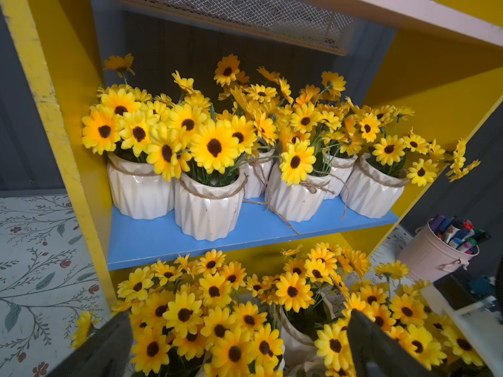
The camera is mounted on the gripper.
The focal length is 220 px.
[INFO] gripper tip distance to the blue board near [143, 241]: 21.4 cm
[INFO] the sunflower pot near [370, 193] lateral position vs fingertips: 22.5 cm to the right
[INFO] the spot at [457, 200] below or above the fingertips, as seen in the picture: above
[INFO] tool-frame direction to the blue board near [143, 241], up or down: down
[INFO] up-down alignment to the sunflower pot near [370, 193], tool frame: 7.7 cm down
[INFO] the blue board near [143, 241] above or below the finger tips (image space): above
